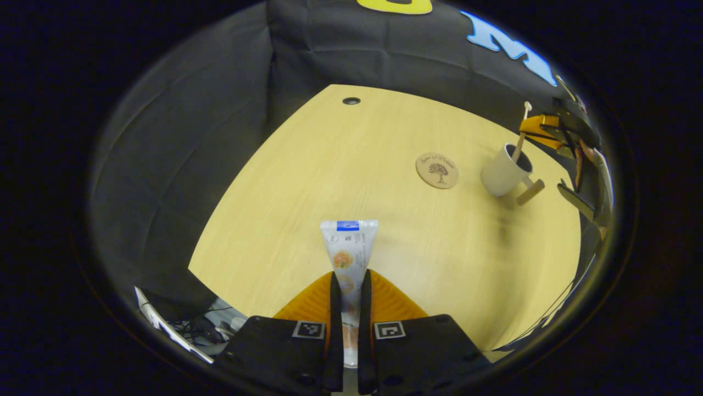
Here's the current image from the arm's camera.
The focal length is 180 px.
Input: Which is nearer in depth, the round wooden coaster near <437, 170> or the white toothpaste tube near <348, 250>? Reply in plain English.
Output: The white toothpaste tube is closer to the camera.
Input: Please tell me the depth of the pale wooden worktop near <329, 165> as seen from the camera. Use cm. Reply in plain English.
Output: The pale wooden worktop near <329, 165> sits about 36.3 cm away.
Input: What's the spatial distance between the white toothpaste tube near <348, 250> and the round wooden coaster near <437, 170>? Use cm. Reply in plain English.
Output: Around 32.2 cm.
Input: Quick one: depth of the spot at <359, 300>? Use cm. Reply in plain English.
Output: The depth is 11.1 cm.
